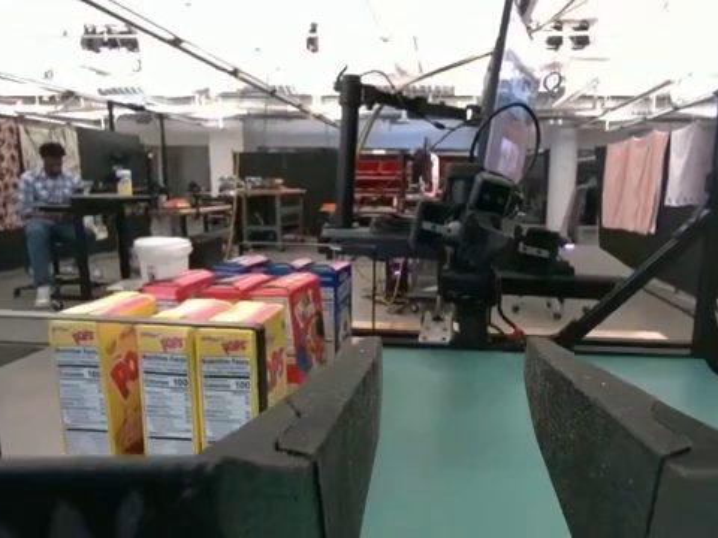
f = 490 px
Operator: I need to know: is the surface at (649,48) over 2 m from the camera? Return a boolean.
Robot: true
Operator: What's the range from the camera to the surface at (11,341)?
Robot: It's 3.44 m away.
Operator: Work out how far the surface at (388,235) is from the camera's viewpoint.
Robot: Close to 1.21 m.
